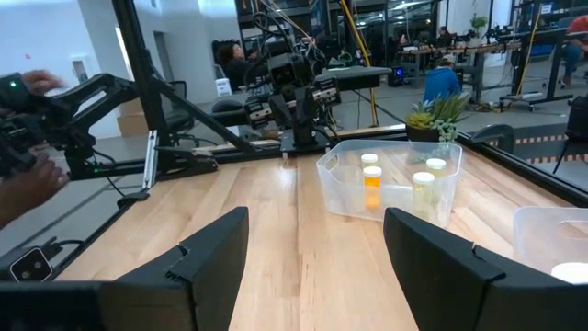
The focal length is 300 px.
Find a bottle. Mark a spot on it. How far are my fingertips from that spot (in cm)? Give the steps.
Where the fingertips would meet: pixel (320, 218), depth: about 10.9 cm
Bottle: pixel (372, 171), depth: about 44.4 cm
Forward = object depth - fingertip depth = 44.4 - 10.9 = 33.5 cm
Right of the fingertips: about 11.0 cm
Down from the fingertips: about -1.2 cm
Straight-line distance = sqrt(forward^2 + right^2 + down^2) = sqrt(33.5^2 + 11.0^2 + (-1.2)^2) = 35.3 cm
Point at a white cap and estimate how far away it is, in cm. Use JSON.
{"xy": [421, 177], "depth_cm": 40.4}
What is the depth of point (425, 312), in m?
0.081
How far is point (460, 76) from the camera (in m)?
4.469
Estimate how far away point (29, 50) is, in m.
3.534
